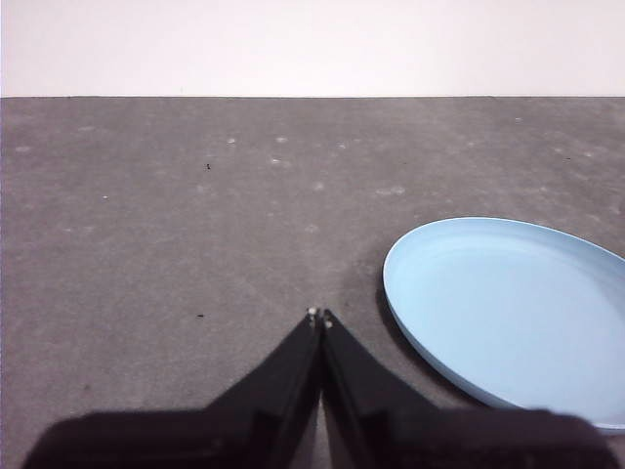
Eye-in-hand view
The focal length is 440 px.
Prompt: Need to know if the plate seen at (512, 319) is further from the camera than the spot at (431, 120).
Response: no

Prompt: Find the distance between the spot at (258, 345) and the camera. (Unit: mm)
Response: 282 mm

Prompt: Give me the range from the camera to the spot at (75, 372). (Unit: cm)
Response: 25.6 cm

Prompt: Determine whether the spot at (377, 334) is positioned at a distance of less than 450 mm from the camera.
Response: yes

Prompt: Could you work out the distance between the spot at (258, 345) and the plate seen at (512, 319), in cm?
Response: 17.7 cm

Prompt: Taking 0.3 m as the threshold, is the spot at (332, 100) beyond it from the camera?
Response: yes

